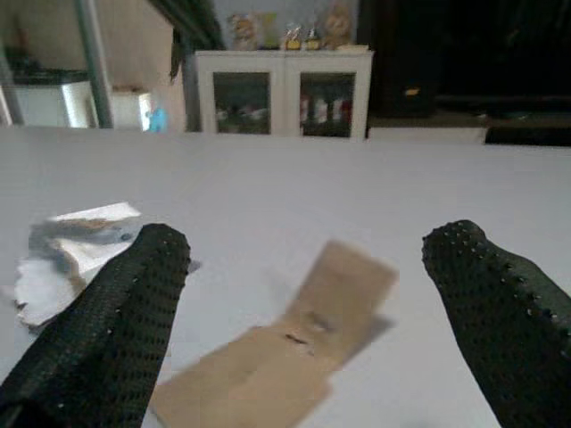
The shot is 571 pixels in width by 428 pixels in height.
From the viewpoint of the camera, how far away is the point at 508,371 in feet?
0.232

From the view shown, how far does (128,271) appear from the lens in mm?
74

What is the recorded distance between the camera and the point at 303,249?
1.101 ft

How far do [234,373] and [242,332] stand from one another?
3.8 cm

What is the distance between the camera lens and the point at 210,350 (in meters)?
0.221

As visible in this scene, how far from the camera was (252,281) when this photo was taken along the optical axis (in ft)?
0.954

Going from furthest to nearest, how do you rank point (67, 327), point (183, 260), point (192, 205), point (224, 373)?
1. point (192, 205)
2. point (224, 373)
3. point (183, 260)
4. point (67, 327)

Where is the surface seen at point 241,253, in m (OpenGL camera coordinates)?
(-0.038, -0.039, -0.329)

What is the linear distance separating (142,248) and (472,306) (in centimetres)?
7.7

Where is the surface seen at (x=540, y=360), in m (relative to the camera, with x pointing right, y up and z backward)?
(0.045, -0.026, -0.063)

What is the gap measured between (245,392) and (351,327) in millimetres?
75

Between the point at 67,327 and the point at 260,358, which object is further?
the point at 260,358

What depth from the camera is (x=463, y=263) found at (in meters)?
0.086

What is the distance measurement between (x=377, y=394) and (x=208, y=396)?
0.298ft

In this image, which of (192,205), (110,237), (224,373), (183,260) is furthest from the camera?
(192,205)

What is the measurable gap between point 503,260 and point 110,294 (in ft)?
0.262

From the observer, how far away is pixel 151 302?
0.077 metres

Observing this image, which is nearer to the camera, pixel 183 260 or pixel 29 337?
pixel 183 260

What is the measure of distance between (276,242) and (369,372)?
162mm

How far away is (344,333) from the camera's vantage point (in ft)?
0.743

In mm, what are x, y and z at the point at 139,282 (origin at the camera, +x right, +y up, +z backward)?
(-29, -14, -72)

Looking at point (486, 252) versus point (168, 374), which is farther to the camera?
point (168, 374)

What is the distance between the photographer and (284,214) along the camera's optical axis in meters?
0.408
